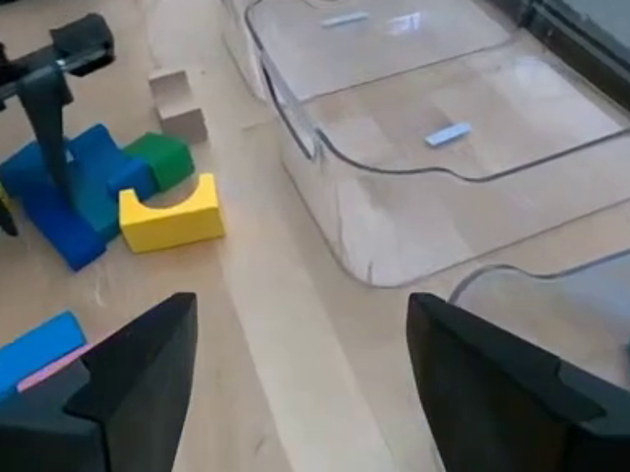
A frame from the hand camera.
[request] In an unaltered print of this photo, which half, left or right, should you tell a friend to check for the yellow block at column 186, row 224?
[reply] left
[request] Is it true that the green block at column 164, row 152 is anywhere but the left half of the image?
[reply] no
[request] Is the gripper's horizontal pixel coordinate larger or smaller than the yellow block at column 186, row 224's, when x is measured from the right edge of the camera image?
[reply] smaller
